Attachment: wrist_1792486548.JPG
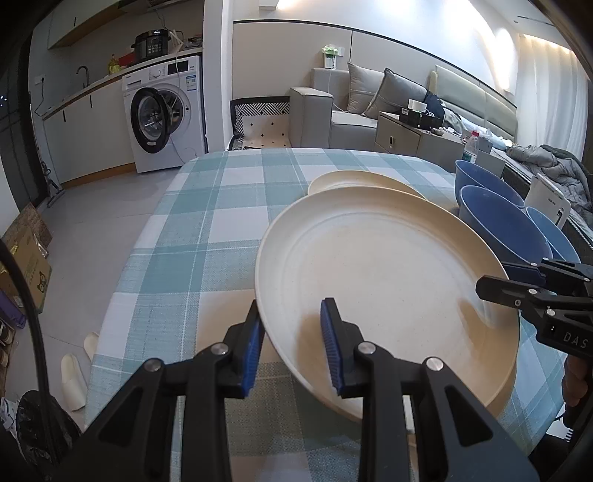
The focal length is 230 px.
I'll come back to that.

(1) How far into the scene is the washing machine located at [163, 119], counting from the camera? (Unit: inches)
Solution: 40.7
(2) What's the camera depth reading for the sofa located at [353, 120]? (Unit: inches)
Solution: 53.1
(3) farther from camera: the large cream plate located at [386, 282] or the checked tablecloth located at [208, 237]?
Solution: checked tablecloth
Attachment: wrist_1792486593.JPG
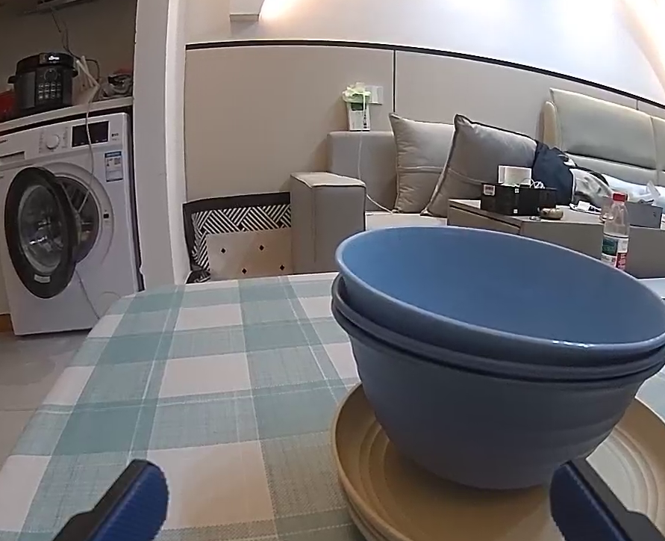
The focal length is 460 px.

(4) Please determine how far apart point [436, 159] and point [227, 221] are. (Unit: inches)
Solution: 40.7
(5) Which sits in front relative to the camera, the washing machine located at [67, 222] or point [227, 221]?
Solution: washing machine located at [67, 222]
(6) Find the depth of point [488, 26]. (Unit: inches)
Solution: 87.3
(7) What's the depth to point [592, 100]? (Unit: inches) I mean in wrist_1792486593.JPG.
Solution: 90.5
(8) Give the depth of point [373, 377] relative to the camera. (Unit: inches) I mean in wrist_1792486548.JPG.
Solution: 2.4
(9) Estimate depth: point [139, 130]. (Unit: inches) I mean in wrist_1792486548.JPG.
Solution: 46.2
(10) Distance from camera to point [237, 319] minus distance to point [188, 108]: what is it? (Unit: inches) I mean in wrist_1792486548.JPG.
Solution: -40.4
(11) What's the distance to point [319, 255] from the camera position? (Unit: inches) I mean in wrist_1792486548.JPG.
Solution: 6.4
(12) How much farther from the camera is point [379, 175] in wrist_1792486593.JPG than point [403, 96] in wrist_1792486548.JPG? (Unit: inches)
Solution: 34.2
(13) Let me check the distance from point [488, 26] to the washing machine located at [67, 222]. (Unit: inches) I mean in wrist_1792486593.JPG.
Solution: 90.0
